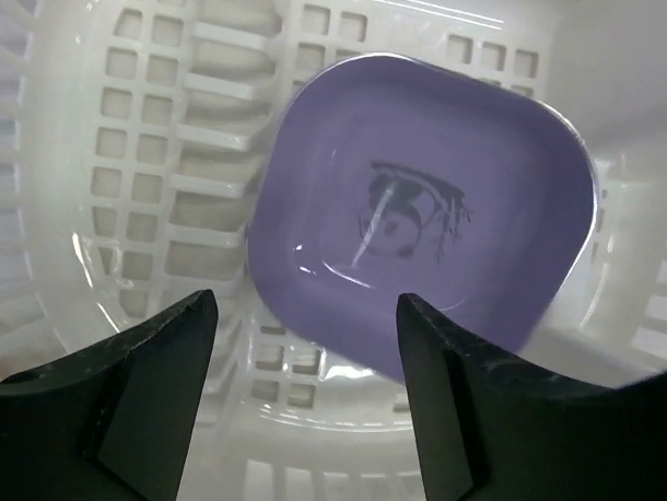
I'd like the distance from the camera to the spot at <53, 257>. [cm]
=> Approximately 22.0 centimetres
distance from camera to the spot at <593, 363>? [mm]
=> Approximately 252 millimetres
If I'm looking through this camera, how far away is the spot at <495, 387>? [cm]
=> Approximately 6.8 centimetres
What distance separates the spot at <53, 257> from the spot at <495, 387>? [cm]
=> Approximately 23.1 centimetres
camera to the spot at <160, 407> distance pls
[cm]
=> Approximately 9.9 centimetres
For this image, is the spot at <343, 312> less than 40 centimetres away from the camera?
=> Yep
